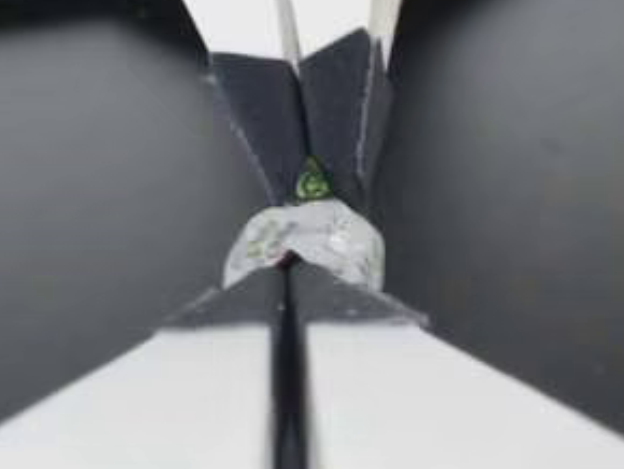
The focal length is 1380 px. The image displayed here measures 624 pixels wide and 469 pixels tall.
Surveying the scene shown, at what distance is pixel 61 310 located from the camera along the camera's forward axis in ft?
1.536

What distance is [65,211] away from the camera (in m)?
0.510

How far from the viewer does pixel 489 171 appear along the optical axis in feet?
1.621

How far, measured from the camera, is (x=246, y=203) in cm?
49.8

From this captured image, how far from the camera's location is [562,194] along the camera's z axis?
0.478m

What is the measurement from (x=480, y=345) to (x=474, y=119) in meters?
0.118

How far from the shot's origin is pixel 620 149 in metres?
0.493

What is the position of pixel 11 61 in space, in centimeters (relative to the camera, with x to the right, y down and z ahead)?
(-13.0, -7.5, 59.6)

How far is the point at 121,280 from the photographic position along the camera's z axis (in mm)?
475

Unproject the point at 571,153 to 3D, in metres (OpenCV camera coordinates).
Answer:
(0.093, -0.029, 0.494)

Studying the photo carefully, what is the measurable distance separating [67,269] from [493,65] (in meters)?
0.186

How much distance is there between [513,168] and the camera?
0.492 m

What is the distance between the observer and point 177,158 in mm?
525

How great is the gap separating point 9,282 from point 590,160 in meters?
0.210

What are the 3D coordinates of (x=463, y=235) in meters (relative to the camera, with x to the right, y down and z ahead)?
(0.052, 0.000, 0.470)

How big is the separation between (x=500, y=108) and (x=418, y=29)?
68mm
